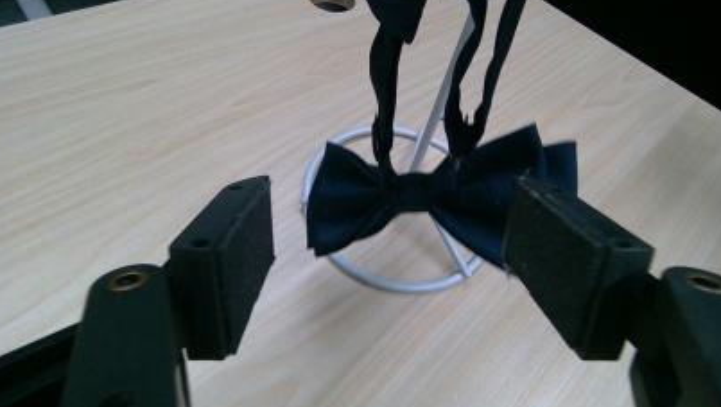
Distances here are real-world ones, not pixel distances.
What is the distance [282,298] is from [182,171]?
114mm

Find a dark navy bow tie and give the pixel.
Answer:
(433, 199)

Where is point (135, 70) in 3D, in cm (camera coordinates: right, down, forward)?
(-17.9, -10.6, 31.0)

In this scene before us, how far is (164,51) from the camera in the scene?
328 mm

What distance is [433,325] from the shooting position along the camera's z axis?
23.1cm

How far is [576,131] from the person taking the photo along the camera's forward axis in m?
0.354

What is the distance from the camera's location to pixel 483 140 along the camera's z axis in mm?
326

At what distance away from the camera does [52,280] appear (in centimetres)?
21.2

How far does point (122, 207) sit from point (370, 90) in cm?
21.1

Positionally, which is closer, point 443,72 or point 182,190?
point 182,190

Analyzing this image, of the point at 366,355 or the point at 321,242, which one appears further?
the point at 366,355

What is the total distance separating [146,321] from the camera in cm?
6.1

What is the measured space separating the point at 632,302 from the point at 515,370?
0.174 meters

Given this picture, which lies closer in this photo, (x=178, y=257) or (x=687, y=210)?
(x=178, y=257)

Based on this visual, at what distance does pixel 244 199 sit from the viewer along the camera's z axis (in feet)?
0.299

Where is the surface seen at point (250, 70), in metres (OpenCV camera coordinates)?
(-0.094, -0.113, 0.331)

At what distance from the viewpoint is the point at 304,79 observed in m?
0.335

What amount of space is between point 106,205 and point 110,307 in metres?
0.213
